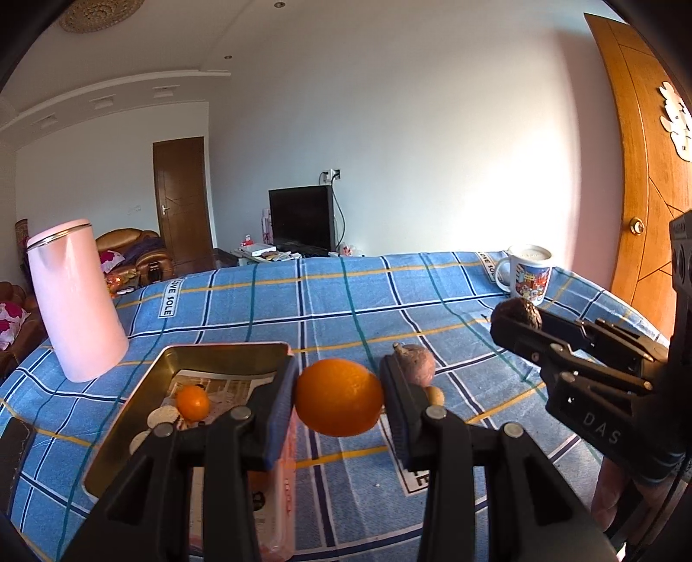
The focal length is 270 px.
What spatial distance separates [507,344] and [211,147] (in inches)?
178.64

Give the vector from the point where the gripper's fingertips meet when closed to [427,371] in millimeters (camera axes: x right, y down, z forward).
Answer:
(82, 35, 98)

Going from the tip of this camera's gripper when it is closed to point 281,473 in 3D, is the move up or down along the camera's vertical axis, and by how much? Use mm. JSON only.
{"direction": "down", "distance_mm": 69}

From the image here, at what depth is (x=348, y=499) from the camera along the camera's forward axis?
144mm

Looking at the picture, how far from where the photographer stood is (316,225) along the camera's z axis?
1.730m

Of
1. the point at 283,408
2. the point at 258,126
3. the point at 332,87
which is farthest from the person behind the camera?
the point at 258,126

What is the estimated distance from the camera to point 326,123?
159.0cm

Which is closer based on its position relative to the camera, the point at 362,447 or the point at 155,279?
the point at 362,447

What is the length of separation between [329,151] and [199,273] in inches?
62.28

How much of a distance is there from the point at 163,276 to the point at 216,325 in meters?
3.016

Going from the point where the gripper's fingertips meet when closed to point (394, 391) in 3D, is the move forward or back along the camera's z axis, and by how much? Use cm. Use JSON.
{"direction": "back", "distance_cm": 3.9}

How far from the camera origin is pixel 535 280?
37.3 centimetres

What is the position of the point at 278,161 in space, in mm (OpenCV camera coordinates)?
(-543, -1217, 2141)

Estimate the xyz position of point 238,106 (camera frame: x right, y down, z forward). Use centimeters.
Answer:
(-121.9, -231.0, 244.7)

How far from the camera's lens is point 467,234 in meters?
1.176

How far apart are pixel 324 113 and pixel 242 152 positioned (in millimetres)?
1519

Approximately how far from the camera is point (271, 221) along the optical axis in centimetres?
216.4

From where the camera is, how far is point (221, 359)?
0.262m

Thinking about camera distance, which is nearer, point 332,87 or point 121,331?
point 121,331

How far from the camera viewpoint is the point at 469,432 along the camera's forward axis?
0.065 meters

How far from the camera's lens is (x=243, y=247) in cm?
231.6

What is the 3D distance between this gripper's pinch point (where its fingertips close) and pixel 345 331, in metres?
0.230

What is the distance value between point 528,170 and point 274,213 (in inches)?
72.78

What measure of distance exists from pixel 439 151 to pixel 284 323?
1.216 meters

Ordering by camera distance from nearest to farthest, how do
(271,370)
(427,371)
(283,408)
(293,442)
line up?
(283,408) < (293,442) < (427,371) < (271,370)

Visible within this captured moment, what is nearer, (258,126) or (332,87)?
(332,87)

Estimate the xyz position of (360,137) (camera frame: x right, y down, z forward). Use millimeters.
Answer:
(134, -989, 1433)
